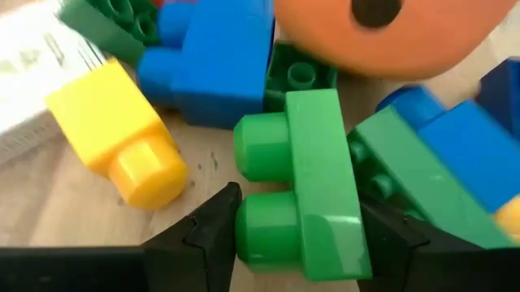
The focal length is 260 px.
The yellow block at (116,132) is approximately 3 centimetres in width.
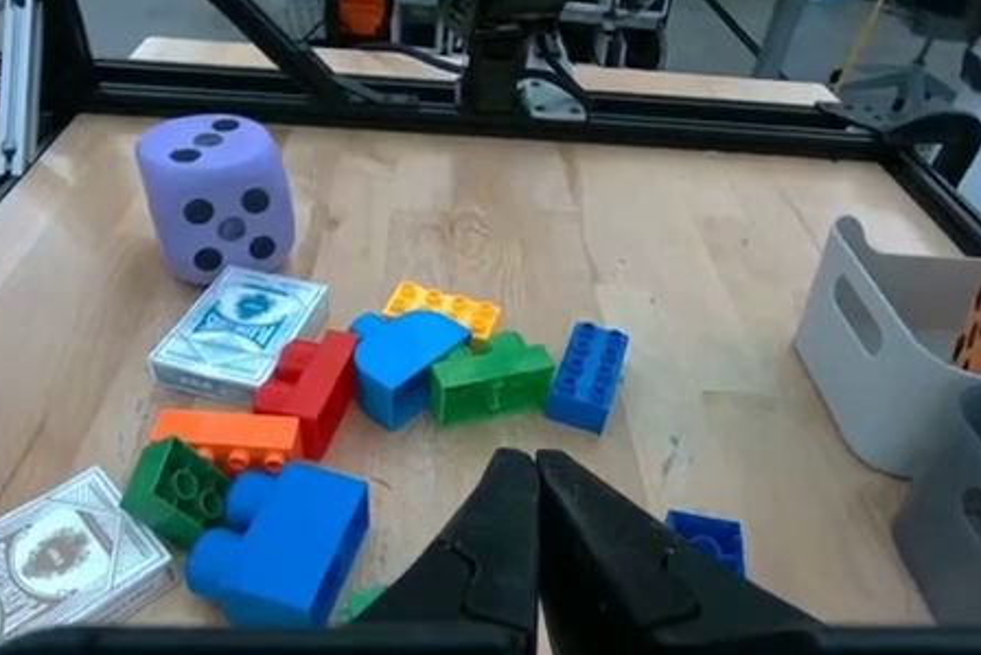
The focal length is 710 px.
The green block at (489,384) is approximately 4 centimetres in width.
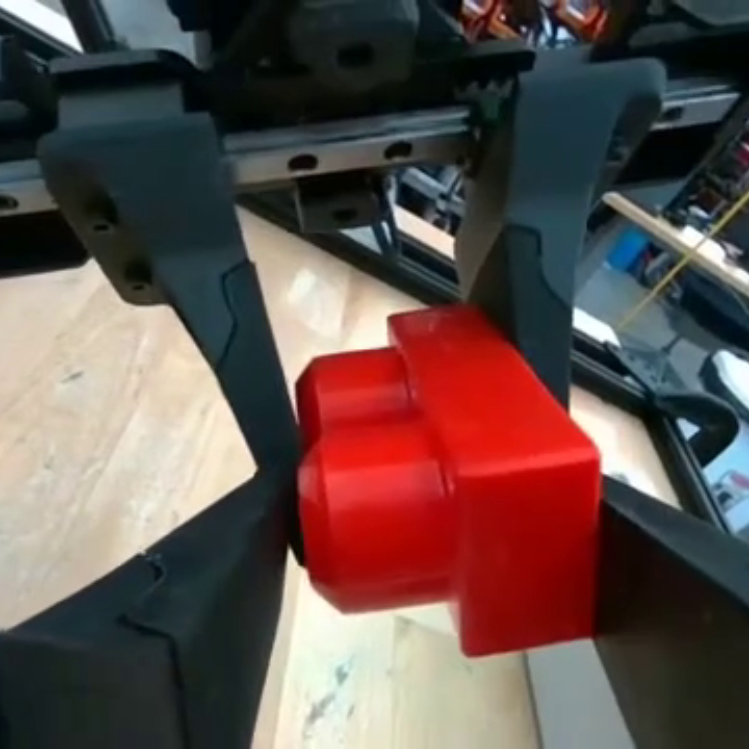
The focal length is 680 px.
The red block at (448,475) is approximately 4 centimetres in width.
